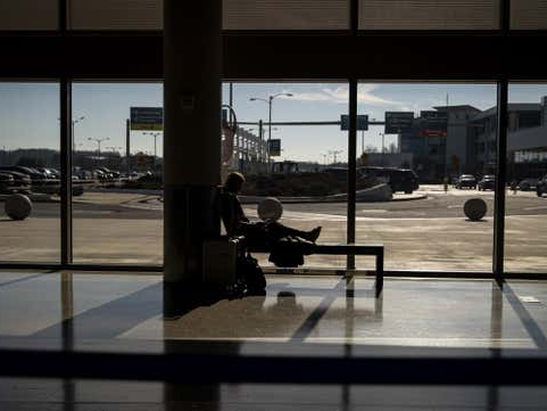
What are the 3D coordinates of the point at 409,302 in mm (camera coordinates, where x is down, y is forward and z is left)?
(1213, 8476, -1713)

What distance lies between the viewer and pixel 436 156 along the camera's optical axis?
1806 inches

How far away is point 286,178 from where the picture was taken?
2987 cm

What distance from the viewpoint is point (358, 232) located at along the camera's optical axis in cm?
1813

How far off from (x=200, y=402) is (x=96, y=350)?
1.53m

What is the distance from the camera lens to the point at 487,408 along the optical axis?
15.7ft

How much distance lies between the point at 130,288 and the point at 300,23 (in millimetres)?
4794

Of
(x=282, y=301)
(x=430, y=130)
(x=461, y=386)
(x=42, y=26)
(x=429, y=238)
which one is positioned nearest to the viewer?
(x=461, y=386)

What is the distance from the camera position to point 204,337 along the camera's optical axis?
6463 millimetres

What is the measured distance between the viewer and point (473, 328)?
7034 mm

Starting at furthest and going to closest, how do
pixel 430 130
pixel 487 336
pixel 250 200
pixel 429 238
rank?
pixel 430 130, pixel 250 200, pixel 429 238, pixel 487 336

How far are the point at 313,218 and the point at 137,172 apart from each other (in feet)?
88.4

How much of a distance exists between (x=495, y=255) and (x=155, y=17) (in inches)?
257

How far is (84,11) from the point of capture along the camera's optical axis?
10725 millimetres

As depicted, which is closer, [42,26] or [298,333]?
[298,333]

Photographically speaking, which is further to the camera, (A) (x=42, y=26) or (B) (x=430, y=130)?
(B) (x=430, y=130)

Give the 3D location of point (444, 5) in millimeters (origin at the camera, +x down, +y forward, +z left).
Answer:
(-3104, 10476, -2645)

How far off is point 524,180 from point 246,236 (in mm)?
40538

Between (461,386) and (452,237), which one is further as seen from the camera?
(452,237)

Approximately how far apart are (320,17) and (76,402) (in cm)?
744

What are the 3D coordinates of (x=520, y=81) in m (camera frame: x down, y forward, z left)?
(-1.90, 10.37, -3.78)

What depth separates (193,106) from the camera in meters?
9.23

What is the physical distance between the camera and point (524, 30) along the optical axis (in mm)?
10322
